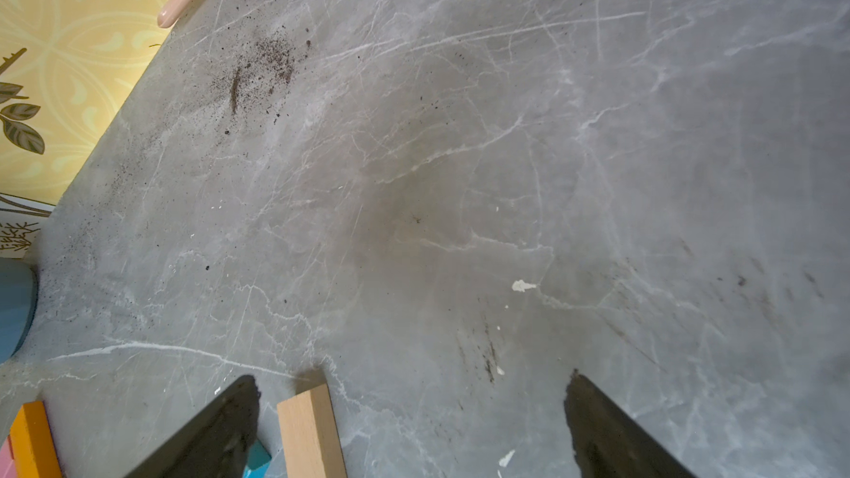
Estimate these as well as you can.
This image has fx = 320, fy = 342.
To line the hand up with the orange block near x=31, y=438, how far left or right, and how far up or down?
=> Adjust 0.334 metres to the left and 0.209 metres down.
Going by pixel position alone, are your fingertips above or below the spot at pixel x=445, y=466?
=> The fingertips appear above the spot at pixel x=445, y=466 in the camera image.
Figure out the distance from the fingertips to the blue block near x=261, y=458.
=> About 0.152 metres straight-line.
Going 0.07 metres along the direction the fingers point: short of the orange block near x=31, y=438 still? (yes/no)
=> yes
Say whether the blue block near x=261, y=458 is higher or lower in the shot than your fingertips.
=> The blue block near x=261, y=458 is lower in the shot.
